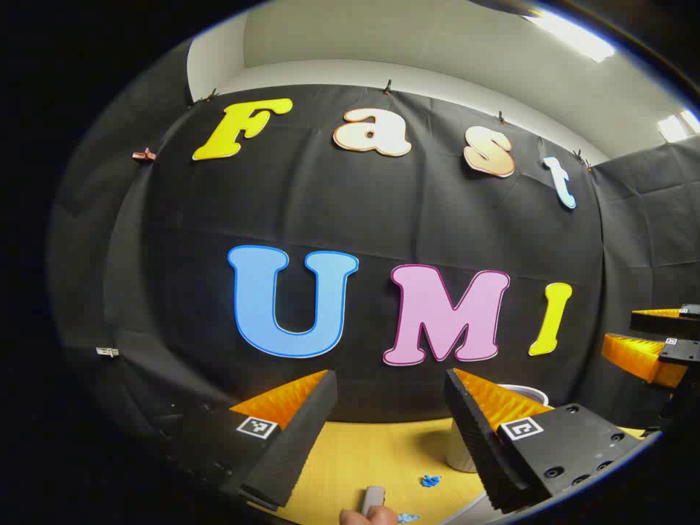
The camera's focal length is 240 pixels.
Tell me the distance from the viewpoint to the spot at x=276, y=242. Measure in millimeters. 495 millimeters from the camera.
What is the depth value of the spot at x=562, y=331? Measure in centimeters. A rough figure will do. Approximately 48 centimeters.
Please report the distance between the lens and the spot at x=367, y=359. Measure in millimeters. About 499 millimeters from the camera.
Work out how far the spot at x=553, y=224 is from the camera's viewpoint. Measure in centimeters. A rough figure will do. Around 51 centimeters.
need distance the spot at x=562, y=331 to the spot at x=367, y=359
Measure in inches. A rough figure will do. It comes to 25 inches.
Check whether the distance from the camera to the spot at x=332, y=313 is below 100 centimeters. Yep.
